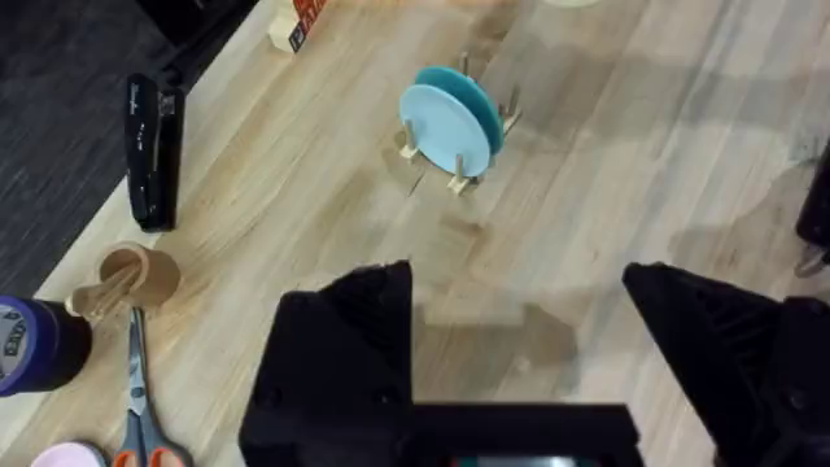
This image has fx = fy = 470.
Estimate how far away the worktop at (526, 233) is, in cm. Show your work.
Actual size ≈ 78.6 cm
Opposite edges: (84, 233), (793, 233)
Apparent size = 793 − 84 = 709 px
Depth = focal length × actual size / apparent size = 470 × 78.6 / 709 = 52.1 cm
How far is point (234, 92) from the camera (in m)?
0.591
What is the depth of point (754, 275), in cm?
48.8
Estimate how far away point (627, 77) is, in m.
0.560
